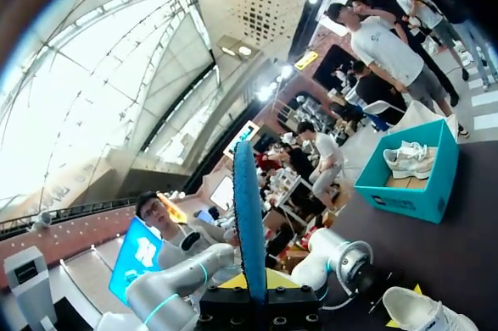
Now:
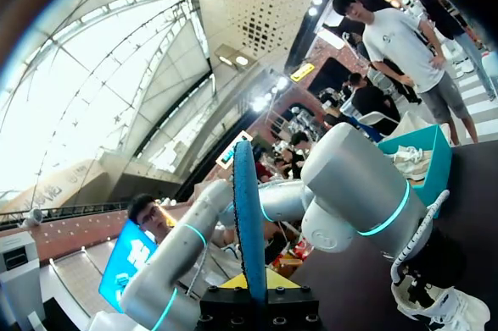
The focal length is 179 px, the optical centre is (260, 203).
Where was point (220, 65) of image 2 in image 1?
[223, 56]
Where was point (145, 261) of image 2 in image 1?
[152, 258]
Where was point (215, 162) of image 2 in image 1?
[223, 153]
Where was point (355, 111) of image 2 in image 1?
[360, 100]
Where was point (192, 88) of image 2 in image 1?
[196, 80]
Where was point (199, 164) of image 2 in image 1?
[207, 155]
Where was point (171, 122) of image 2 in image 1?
[177, 114]
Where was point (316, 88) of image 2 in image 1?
[321, 76]
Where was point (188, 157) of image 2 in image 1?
[196, 149]
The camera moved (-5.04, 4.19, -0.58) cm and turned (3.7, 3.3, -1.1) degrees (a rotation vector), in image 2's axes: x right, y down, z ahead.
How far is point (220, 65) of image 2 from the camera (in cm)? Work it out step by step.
Match in image 1: (223, 56)
Lens distortion: too large to triangulate
Estimated depth ≈ 495.5 cm
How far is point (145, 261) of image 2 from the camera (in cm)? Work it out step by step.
Match in image 1: (152, 258)
Lens distortion: too large to triangulate
Estimated depth ≈ 112.6 cm
